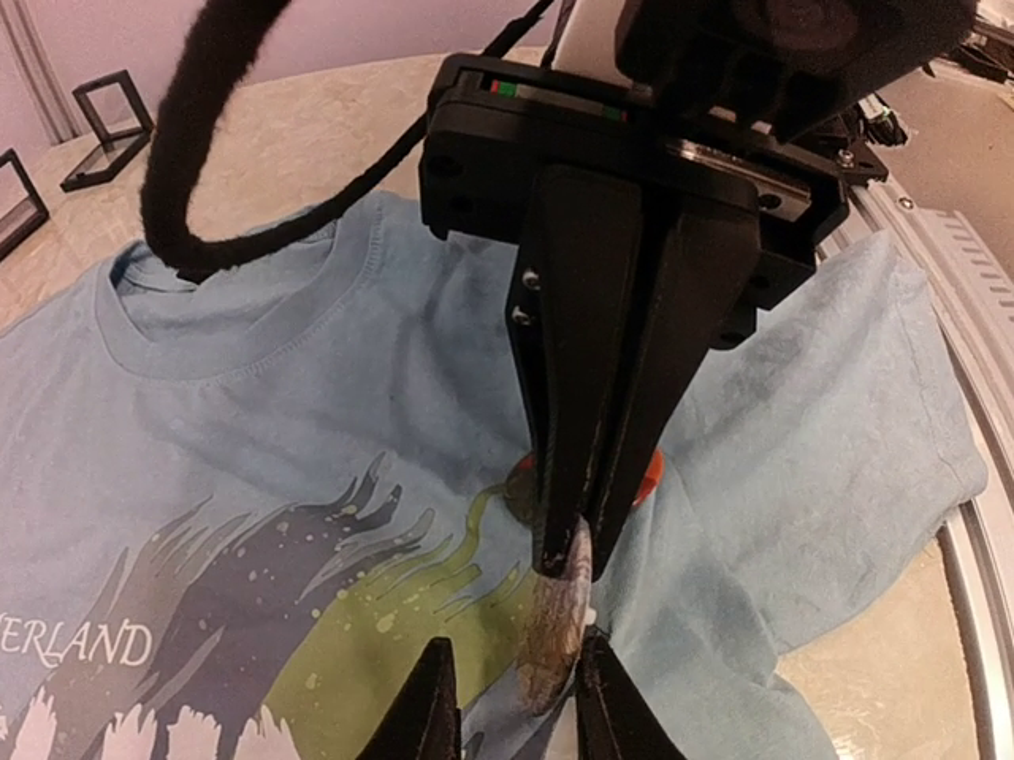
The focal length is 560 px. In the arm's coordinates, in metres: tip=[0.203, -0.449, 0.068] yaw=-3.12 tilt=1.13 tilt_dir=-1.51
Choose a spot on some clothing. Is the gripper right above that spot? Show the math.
Clothing: at (259, 459)
Where the gripper would land: (530, 690)
Gap right in the image ≈ -0.094 m
Gap up in the image ≈ 0.076 m
Image right, in the arm's axes = (cos(yaw), sin(yaw)) = (cos(-3.12), sin(-3.12)) = (-1.000, -0.022)
Image up, in the arm's axes = (-sin(yaw), cos(yaw)) = (0.022, -1.000)
Move = gap right · image right + gap up · image up = -0.094 · (-1.000, -0.022) + 0.076 · (0.022, -1.000) = (0.096, -0.074) m
Target = tip + move = (0.203, -0.449) + (0.096, -0.074) = (0.299, -0.523) m
Length of the move = √(0.096² + (-0.074)²) = 0.121 m
Lined up (within 0.02 m)? 0.121 ≥ 0.02, so no
